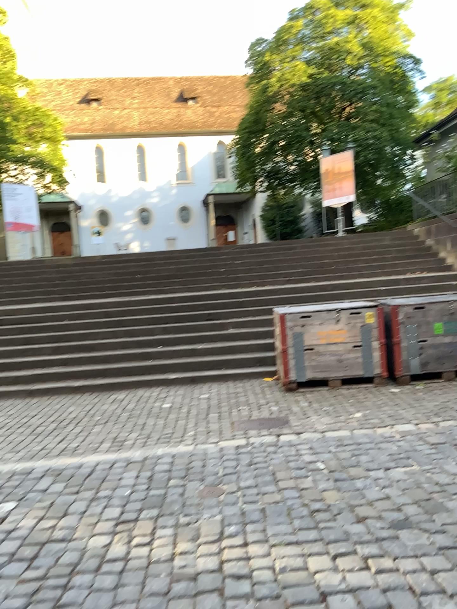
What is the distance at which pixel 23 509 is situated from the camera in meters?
3.37

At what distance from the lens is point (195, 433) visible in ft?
16.0

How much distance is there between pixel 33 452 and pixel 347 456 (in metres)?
2.77

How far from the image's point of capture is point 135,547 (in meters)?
2.74

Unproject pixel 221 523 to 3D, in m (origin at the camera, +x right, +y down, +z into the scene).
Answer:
(-0.04, 1.32, 2.96)

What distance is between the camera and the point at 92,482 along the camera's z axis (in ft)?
12.4

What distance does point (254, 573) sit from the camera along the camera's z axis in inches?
92.7

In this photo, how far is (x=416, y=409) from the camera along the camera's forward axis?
487 centimetres

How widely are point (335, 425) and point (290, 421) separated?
49 centimetres

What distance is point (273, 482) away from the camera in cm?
353

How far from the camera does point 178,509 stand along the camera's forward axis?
3.21m

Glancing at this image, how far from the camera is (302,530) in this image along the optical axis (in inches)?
109

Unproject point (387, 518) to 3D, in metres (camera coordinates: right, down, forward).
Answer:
(0.89, 1.23, 2.82)

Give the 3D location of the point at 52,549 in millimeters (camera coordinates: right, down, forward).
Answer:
(-967, 1391, 2799)
